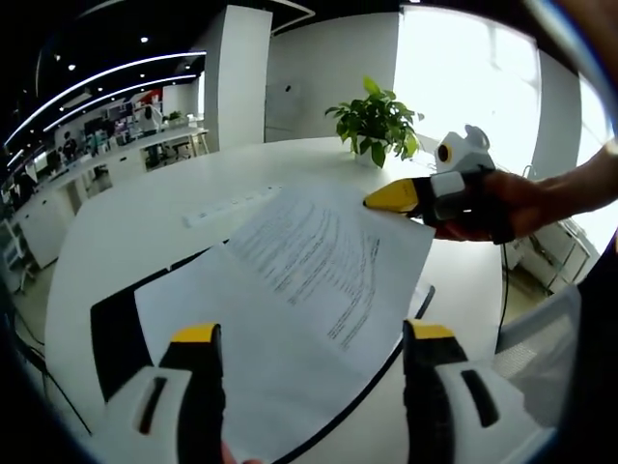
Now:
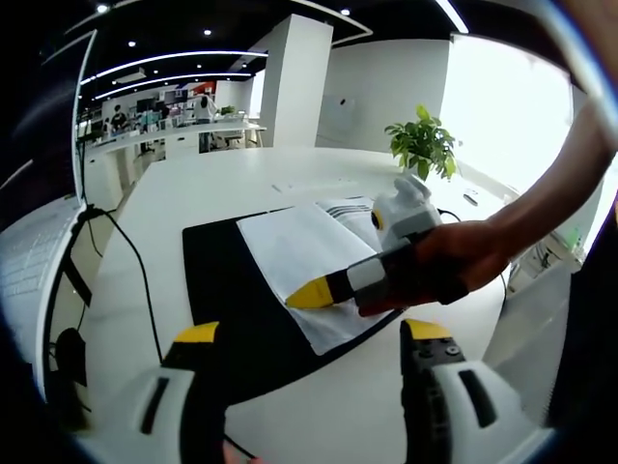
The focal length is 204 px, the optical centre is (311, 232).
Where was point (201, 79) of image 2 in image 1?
[146, 88]
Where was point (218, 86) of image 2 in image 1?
[165, 92]
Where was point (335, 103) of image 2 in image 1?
[280, 91]
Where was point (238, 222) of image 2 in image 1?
[136, 292]
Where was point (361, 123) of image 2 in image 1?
[310, 108]
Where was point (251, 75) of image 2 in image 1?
[196, 76]
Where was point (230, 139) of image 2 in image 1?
[178, 146]
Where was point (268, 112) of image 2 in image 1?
[211, 113]
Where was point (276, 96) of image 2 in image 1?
[217, 94]
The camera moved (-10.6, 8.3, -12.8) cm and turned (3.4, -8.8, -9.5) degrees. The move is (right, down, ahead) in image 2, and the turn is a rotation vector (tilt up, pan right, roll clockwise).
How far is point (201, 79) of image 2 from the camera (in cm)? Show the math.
In image 1: (146, 88)
Lens distortion: too large to triangulate
Depth by eye ≈ 457.8 cm
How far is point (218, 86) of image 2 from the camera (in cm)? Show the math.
In image 1: (165, 92)
Lens distortion: too large to triangulate
Depth by eye ≈ 501.3 cm
